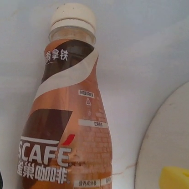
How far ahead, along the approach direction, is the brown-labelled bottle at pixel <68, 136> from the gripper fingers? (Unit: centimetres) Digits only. 0.7
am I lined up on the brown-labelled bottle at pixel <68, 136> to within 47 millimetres yes
